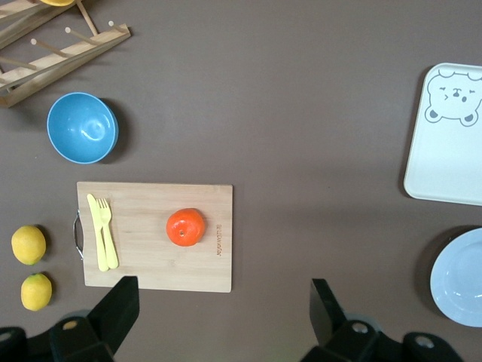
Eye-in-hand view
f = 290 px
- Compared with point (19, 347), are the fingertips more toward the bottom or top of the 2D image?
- Top.
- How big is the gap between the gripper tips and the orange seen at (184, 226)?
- 411 millimeters.
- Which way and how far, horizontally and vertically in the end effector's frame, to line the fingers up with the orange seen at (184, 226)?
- Left: 103 millimeters, then down: 54 millimeters.
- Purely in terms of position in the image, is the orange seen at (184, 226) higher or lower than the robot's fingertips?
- Higher.
